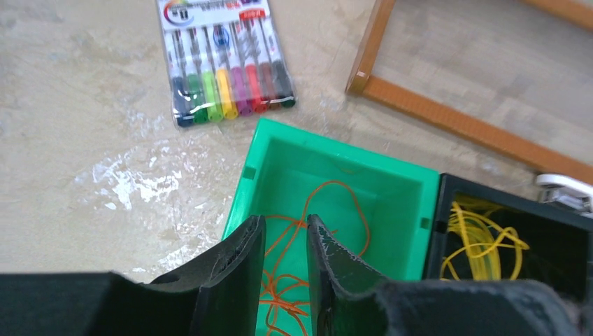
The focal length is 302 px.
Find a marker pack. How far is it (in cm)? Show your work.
Position in the image: (225, 59)
Endpoints: (167, 64), (280, 48)
Size in pixels = sqrt((280 - 167)^2 + (64 - 48)^2) = 114 px
Real size: about 9.8 cm
Distance = focal length * real size / size in pixels = 302 * 9.8 / 114 = 26.0 cm
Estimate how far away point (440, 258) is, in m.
0.18
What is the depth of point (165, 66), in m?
0.26
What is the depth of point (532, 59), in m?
0.31
